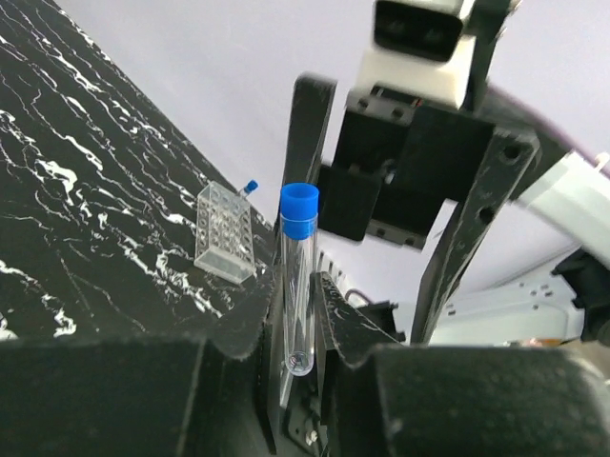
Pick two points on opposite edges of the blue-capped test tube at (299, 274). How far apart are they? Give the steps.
Real size ≈ 7.1 cm
Edge pixels: (299, 183), (299, 375)
Size in pixels = 375 − 183 = 192 px
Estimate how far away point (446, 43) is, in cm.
17.9
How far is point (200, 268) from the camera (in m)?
0.474
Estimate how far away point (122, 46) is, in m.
0.643
